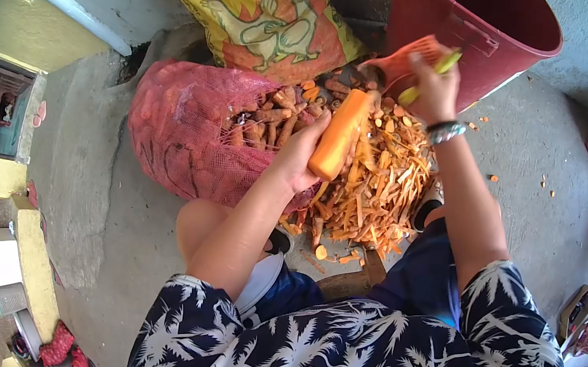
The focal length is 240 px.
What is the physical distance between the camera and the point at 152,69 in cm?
72.0

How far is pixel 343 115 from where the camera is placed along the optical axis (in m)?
0.30

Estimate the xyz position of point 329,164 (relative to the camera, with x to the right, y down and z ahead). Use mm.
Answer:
(43, -23, 292)

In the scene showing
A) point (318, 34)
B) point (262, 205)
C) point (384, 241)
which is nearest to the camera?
point (262, 205)

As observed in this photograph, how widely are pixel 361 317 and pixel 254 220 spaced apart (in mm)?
177

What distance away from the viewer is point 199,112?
638 millimetres

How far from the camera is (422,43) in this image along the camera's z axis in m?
0.26

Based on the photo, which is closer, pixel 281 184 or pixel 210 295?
pixel 210 295

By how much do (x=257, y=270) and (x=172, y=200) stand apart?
72.7 cm

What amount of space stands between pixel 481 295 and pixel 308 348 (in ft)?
0.65

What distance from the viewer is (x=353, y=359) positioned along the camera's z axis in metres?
0.17

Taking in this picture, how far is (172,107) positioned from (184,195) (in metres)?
0.27

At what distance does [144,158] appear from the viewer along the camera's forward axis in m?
0.68

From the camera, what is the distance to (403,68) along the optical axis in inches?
11.48

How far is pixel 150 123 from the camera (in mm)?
625

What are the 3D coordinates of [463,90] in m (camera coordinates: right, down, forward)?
(0.426, -0.241, 0.475)

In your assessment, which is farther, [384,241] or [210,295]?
[384,241]

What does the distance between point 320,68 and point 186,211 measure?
1.971 ft

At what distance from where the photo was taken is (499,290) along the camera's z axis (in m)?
0.17

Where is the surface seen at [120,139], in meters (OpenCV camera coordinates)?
(-0.905, -0.233, 1.014)

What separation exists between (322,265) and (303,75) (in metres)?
0.63

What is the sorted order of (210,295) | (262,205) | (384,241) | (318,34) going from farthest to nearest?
(384,241), (318,34), (262,205), (210,295)
